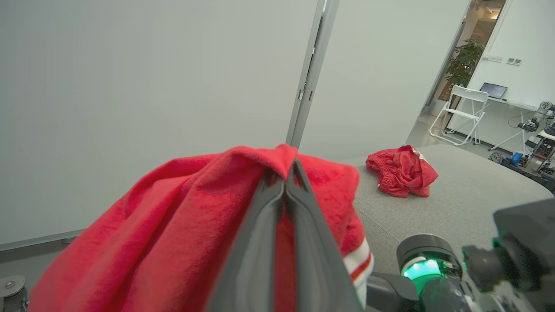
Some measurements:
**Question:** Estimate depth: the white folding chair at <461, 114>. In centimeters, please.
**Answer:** 297.2 cm.

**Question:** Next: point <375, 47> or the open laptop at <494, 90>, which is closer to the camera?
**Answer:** Point <375, 47>.

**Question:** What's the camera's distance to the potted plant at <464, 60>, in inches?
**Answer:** 141.8 in.

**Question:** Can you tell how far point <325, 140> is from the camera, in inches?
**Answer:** 37.2 in.

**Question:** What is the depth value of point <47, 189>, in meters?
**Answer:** 0.460 m.

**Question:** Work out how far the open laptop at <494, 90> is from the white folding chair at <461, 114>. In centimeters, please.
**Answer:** 70.0 cm.

